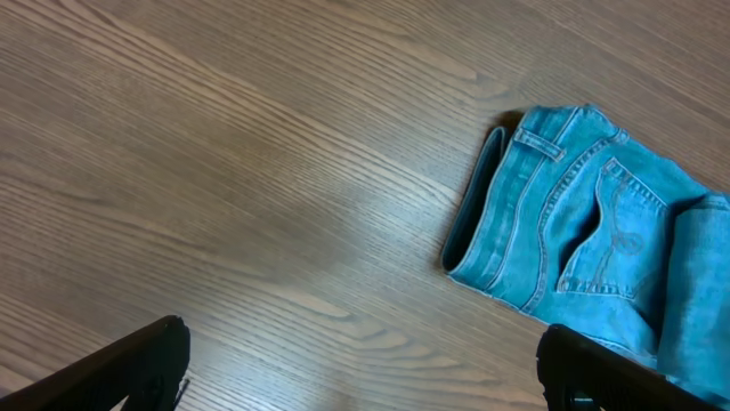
**If the left half of the photo were blacked out, could you still see the back pocket at (614, 263)?**
yes

**Would a rule saying the gripper must be to the right of the back pocket at (614, 263), in the camera's view, be satisfied?**
no

**Mirror this picture across its vertical midline: is the jeans at (589, 240) now right or left of centre?**
left

